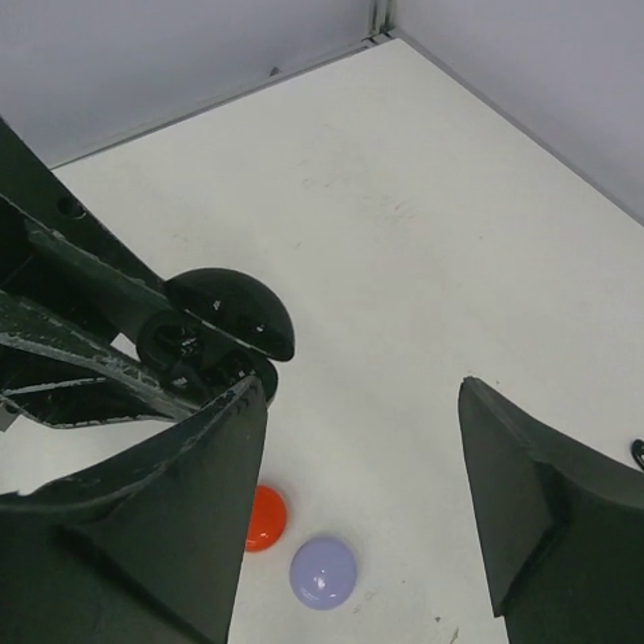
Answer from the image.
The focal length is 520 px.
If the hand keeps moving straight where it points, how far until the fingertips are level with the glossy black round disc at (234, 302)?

0.032m

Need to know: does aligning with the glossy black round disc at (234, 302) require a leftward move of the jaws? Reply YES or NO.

YES

